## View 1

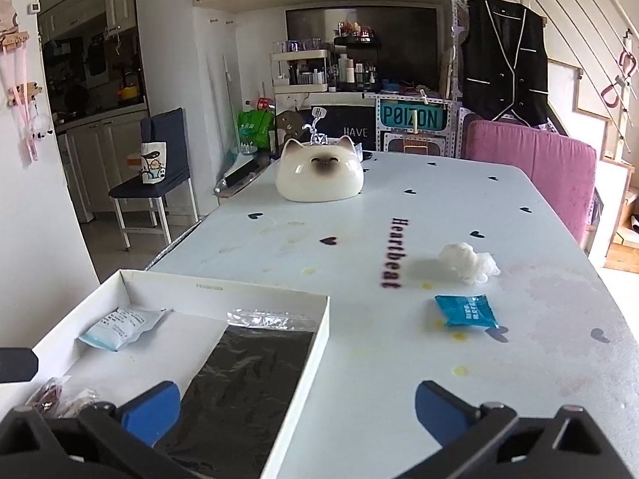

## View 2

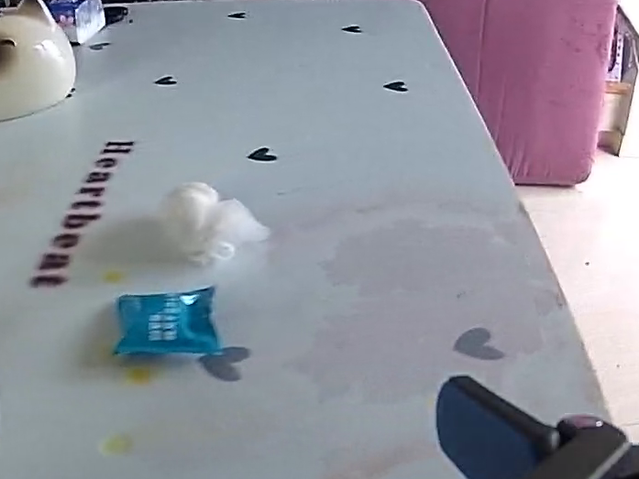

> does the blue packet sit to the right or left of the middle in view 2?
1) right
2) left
2
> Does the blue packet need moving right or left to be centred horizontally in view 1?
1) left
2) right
1
